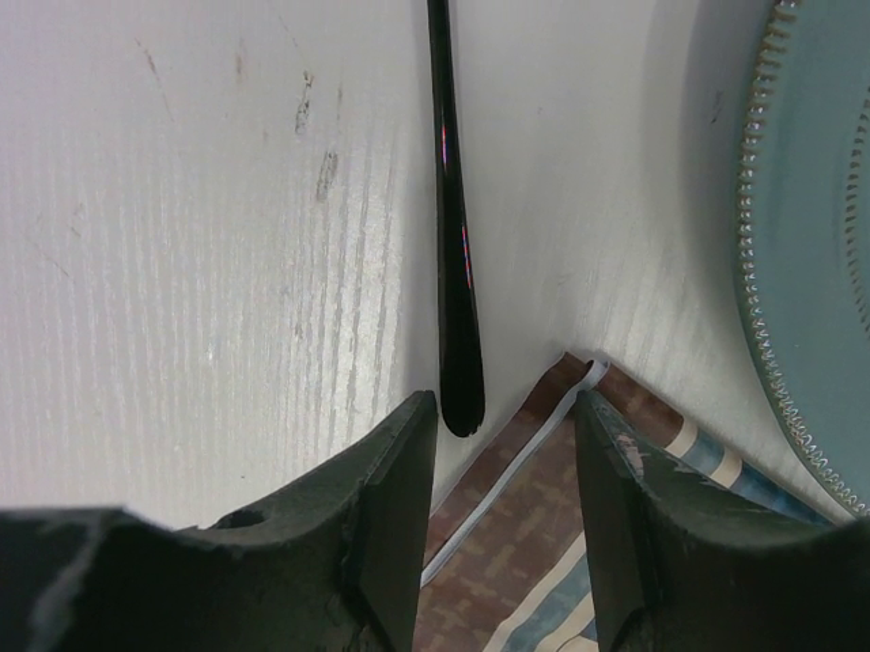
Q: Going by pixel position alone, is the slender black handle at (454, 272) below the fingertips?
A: no
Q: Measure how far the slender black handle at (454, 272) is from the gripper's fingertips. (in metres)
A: 0.035
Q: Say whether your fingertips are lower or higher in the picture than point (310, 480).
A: higher
